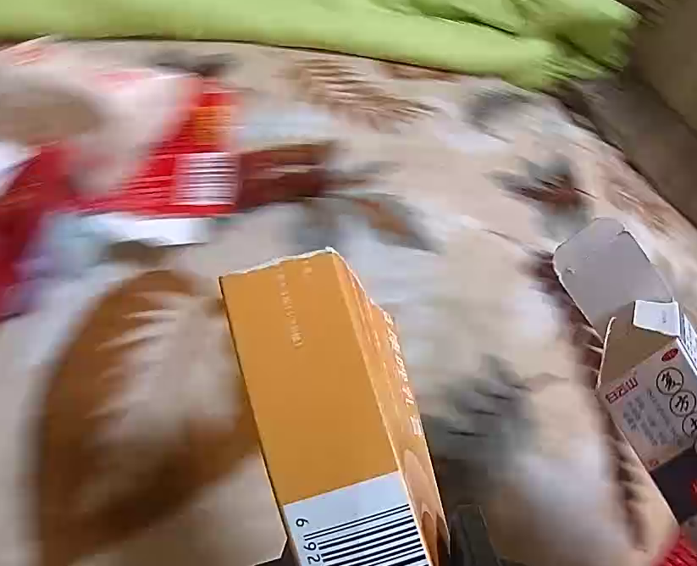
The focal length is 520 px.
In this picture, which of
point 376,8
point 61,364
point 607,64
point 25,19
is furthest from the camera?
point 607,64

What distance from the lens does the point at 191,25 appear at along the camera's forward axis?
1.519 feet

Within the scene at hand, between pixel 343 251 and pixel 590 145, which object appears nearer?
pixel 343 251

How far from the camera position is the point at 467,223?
387 mm

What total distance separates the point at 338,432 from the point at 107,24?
0.497 m

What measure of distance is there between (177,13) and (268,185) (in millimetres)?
281

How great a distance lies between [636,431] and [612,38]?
74.3 centimetres

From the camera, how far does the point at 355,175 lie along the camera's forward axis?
0.384m

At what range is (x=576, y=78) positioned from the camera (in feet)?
2.360

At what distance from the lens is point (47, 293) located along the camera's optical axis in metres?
0.225

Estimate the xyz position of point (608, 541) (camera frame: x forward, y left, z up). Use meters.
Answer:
(0.236, -0.144, -0.138)

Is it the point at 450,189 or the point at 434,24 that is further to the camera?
the point at 434,24

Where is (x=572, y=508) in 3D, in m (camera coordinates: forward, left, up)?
(0.236, -0.118, -0.115)

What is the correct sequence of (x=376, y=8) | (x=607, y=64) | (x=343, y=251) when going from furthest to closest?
(x=607, y=64)
(x=376, y=8)
(x=343, y=251)

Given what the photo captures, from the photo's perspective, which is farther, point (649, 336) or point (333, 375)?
point (649, 336)

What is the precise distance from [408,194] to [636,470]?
0.825ft

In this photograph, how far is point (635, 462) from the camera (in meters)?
0.273

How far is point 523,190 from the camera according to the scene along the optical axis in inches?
18.41

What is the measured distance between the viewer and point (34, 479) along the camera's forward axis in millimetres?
160

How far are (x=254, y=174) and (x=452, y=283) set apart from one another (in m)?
0.140

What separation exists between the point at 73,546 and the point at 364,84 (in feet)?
1.594

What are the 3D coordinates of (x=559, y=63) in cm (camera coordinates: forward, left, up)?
(71.3, -31.1, 35.4)

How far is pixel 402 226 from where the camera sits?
0.355m
